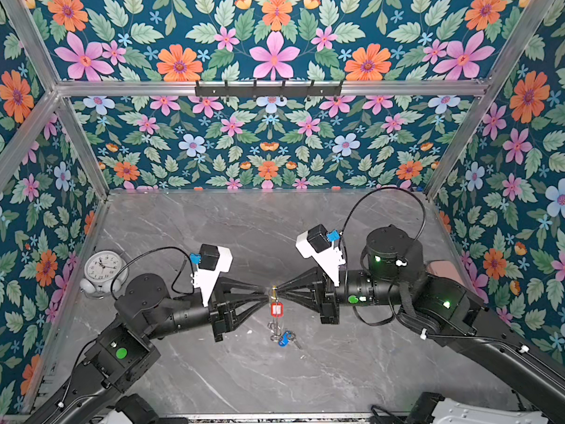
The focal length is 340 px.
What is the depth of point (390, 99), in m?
0.996
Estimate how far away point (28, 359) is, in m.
0.872
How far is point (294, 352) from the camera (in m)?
0.877
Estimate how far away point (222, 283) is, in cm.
57.4
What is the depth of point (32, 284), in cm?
90.1
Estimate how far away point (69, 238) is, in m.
1.068
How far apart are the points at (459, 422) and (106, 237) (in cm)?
101.9
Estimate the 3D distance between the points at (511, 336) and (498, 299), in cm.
62.4
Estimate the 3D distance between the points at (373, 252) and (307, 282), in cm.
12.0
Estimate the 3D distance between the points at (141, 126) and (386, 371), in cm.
96.6
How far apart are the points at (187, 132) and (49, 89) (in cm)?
38.5
